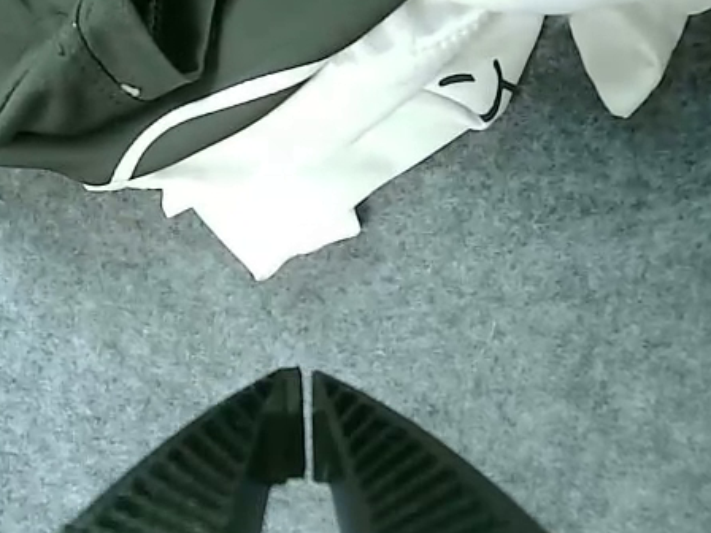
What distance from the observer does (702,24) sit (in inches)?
8.02

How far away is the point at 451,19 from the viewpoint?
180 mm

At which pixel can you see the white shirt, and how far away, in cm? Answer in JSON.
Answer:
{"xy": [311, 153], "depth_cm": 20.3}

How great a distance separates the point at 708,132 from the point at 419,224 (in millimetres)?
87

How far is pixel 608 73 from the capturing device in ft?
0.65

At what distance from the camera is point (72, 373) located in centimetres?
26.5

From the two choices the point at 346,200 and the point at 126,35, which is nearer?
the point at 126,35

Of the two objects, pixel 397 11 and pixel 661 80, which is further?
pixel 661 80

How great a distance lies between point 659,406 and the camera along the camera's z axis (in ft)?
0.74

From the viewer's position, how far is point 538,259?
0.736ft

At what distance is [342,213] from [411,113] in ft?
0.12

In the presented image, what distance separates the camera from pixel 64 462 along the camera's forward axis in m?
0.27

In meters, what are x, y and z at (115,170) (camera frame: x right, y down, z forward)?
(-0.068, -0.027, 0.203)

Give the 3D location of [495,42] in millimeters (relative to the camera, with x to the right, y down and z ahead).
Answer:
(38, -61, 195)

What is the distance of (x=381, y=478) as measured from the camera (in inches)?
4.13

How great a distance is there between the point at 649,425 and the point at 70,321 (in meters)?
0.20

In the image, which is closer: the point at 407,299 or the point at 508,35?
the point at 508,35
